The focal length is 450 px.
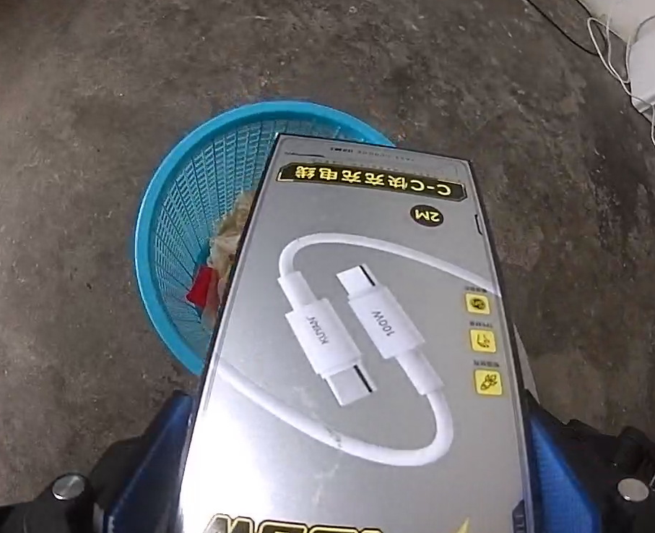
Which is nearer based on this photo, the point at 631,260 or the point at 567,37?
the point at 631,260

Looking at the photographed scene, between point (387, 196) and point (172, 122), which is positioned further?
point (172, 122)

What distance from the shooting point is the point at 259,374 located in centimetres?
10.3

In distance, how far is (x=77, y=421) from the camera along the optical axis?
0.457 metres

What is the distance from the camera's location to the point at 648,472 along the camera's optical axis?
109 mm

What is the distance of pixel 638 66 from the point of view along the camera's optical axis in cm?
87.5

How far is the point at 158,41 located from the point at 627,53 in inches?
45.58

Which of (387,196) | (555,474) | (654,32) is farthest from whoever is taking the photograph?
(654,32)

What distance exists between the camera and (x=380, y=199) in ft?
0.476

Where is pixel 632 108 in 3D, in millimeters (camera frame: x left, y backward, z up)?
(-760, -876, 407)

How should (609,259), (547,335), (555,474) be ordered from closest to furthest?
(555,474) → (547,335) → (609,259)

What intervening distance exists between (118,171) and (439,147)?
0.474m

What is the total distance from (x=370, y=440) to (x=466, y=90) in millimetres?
746

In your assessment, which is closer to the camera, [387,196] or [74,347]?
[387,196]

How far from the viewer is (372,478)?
0.286 ft

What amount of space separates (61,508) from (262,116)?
35.0 centimetres

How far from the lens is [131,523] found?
0.071m

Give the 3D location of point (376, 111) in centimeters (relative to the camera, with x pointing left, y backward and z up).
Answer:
(-7.3, -64.9, 23.8)

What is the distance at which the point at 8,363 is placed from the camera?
44.4 centimetres

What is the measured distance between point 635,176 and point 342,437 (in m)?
1.031

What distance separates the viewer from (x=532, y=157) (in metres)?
0.724

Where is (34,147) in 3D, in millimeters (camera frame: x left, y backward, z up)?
(404, -500, 167)

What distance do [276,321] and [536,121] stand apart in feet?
2.657
